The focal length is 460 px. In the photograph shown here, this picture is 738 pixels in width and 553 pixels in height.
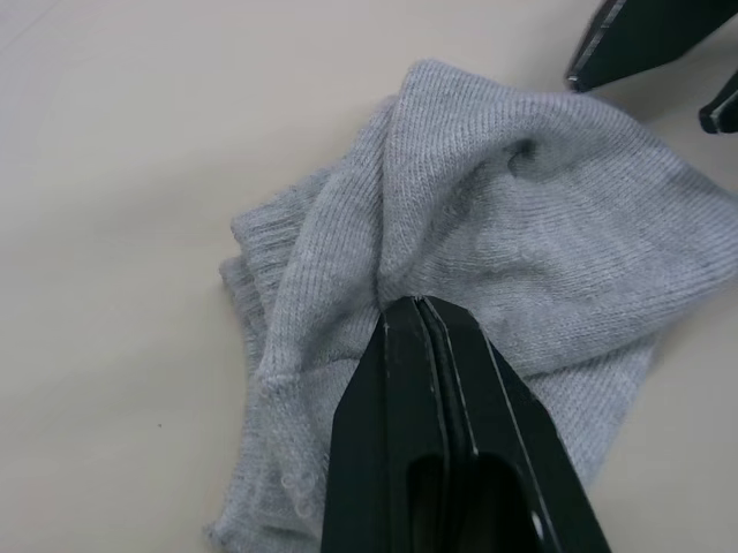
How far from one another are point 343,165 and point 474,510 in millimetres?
70

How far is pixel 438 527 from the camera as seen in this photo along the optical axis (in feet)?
0.197

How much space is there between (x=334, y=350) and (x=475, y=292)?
1.21 inches

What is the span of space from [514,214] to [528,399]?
0.148ft

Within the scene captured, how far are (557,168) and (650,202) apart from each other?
2.1 cm

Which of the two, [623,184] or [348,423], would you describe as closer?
[348,423]

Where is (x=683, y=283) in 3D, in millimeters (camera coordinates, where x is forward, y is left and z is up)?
(85, -60, -2)

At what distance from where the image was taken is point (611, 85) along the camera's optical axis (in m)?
0.117

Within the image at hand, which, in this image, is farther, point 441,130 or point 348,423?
point 441,130

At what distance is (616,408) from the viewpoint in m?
0.085

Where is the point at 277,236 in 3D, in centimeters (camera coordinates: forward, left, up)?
(10.0, 2.0, 0.8)

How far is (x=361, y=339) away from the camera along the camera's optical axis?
0.092 meters

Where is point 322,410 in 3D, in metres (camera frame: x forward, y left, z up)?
(0.080, 0.008, -0.024)

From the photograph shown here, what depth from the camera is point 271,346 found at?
80mm

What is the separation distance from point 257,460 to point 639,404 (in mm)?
81

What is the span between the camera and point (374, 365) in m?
0.070

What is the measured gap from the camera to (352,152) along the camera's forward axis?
0.099 m

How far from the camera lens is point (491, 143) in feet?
0.309

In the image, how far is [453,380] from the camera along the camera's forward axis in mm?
65

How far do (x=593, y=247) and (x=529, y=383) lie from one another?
0.101ft
